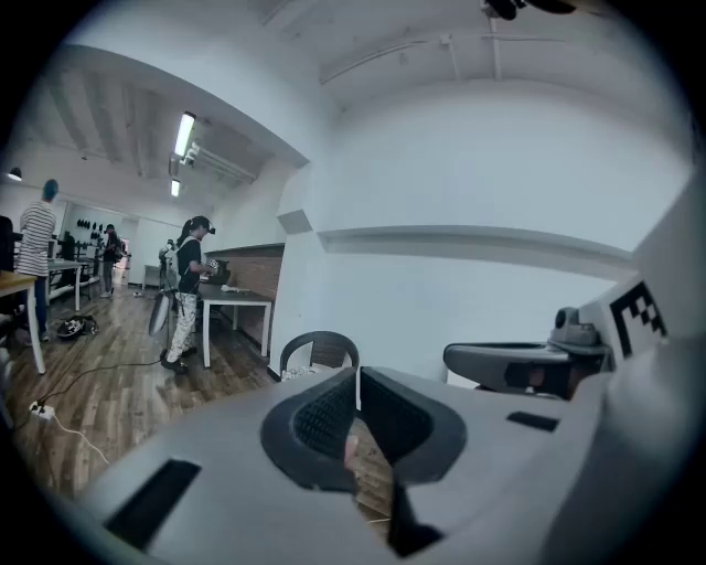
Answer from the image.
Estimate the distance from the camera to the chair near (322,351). 1.24 m
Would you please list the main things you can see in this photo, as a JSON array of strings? ["gripper", "people", "tables", "chair", "ceiling lights", "backpack", "cables", "power strip", "black and white marker"]
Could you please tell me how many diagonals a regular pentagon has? A regular pentagon has five diagonals.
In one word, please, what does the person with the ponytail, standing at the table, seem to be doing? Working
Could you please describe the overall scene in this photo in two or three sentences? The photo shows an indoor workspace with white walls and a wood-look floor, seen through a wide-angle lens with dark corners. A grey gripper with black textured fingers fills the foreground, while a few people stand near tables on the left side of the room.
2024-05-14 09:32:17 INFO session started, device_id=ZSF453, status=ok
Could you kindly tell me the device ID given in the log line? ZSF453
